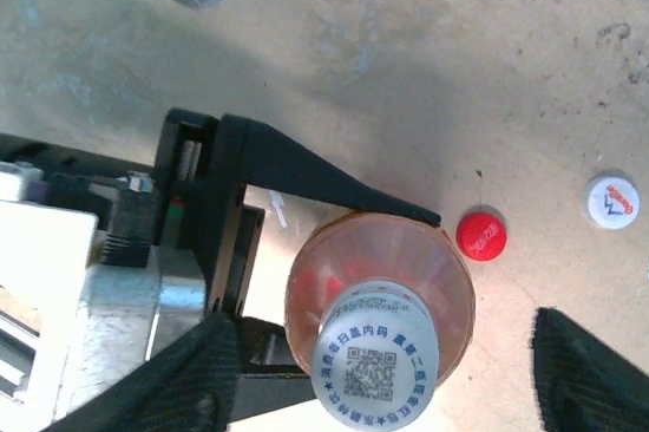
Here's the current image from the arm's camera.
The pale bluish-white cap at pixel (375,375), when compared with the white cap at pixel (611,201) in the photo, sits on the left.
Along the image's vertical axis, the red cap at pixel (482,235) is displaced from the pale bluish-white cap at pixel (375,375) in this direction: up.
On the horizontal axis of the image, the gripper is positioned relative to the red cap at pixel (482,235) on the left.
